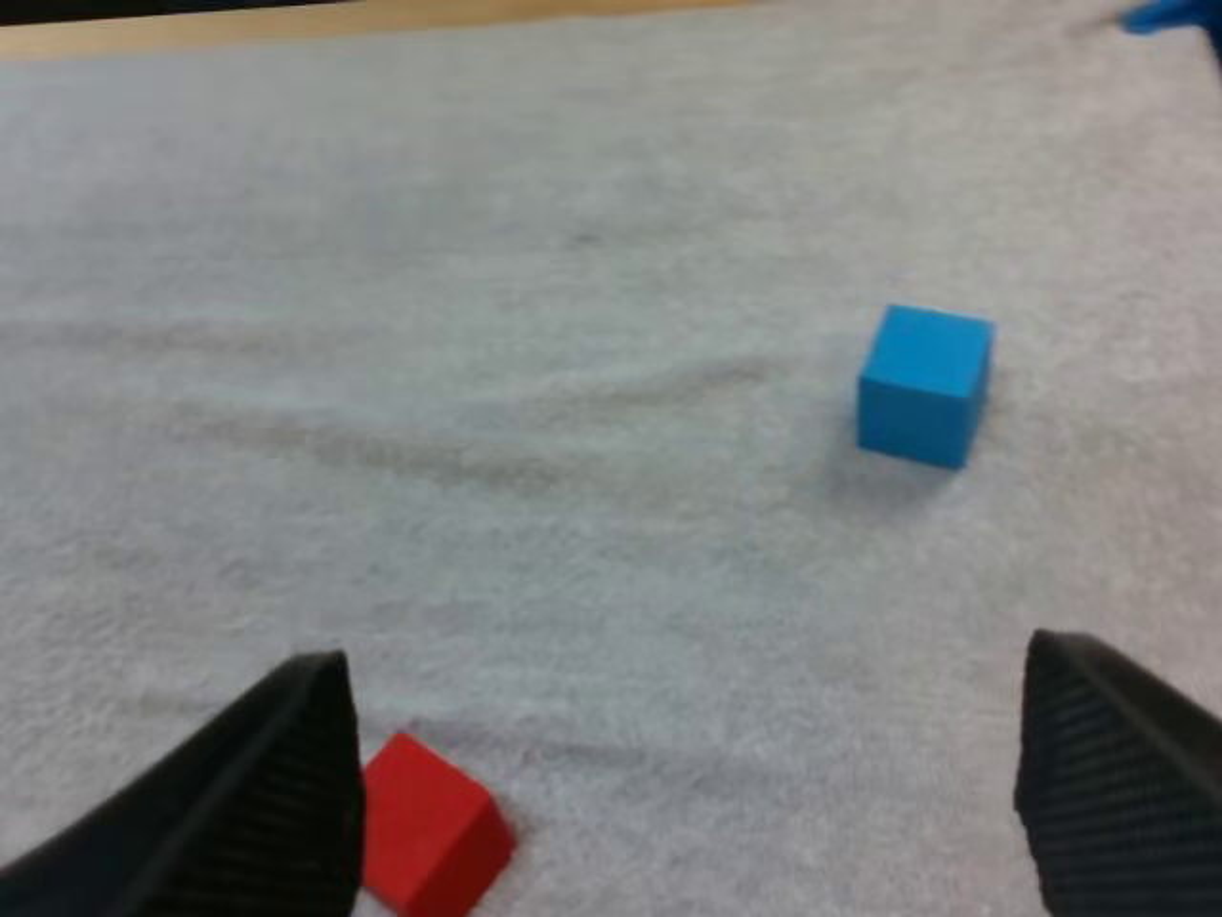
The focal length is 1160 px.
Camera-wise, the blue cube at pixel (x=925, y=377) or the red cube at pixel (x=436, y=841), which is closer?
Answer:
The red cube
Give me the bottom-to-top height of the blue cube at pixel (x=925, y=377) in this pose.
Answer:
4 cm
